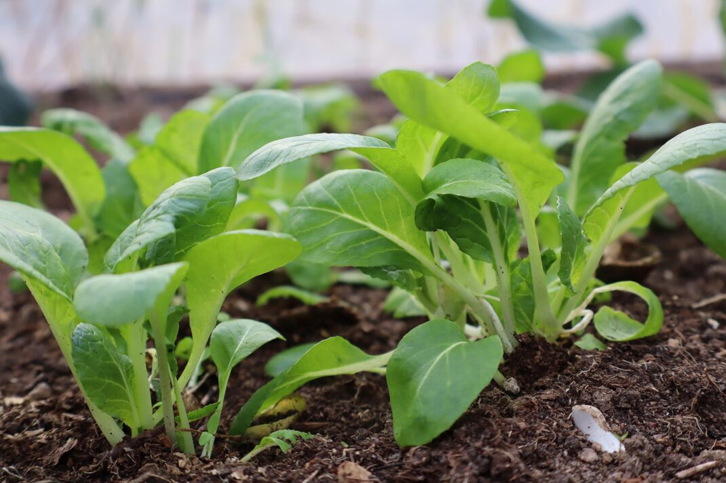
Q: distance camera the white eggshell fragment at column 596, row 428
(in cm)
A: 35.7
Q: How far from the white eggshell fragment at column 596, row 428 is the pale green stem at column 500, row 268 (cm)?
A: 6.8
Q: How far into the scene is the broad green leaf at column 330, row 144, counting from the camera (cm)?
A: 34.0
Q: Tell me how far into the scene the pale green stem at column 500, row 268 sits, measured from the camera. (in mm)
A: 385
